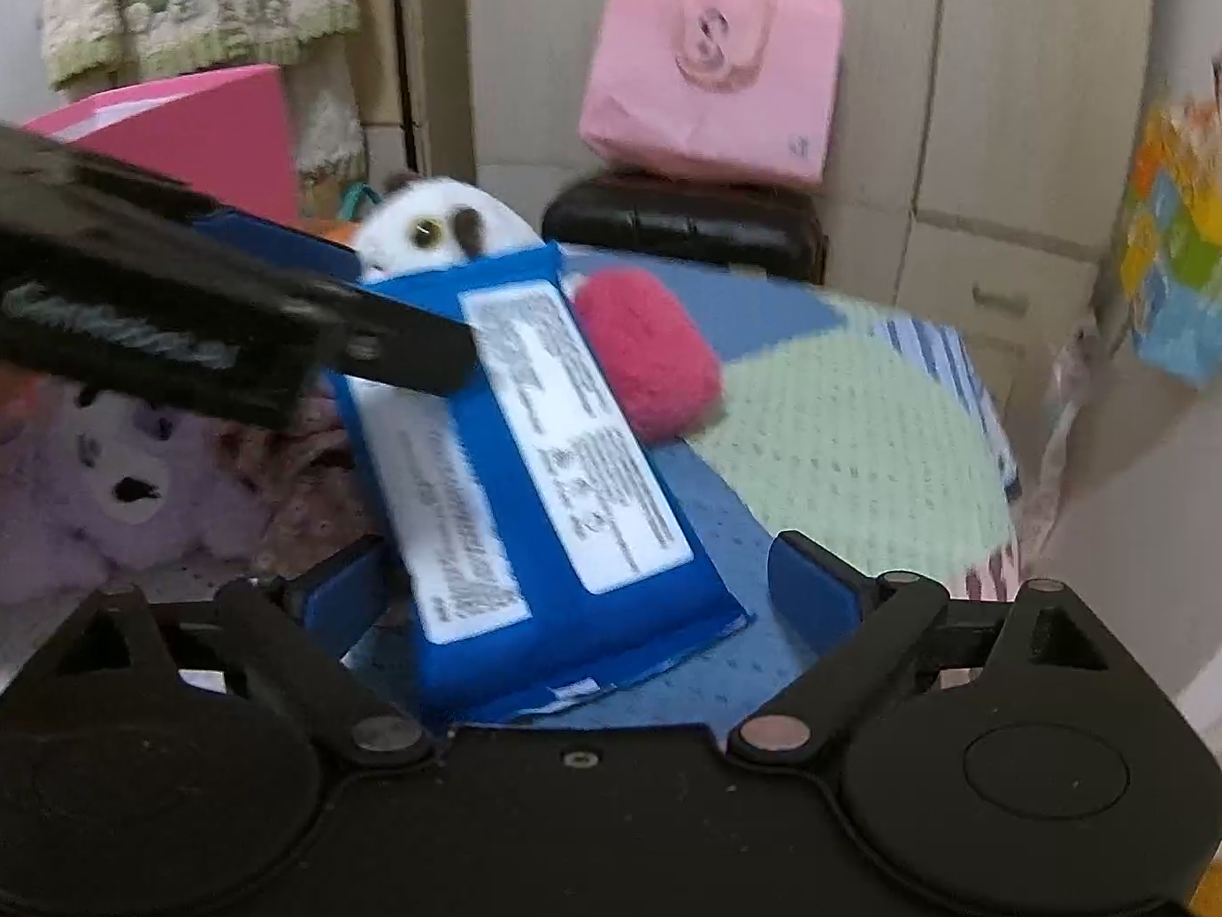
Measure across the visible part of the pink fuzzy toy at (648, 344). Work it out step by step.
True span ≈ 6.0 cm
Opposite edges: (609, 269), (692, 427)
Span in pixels = √((692 - 609)² + (427 - 269)²) = 178 px
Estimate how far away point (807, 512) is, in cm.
19.2
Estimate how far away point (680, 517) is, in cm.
16.6
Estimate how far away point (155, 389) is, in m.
0.084
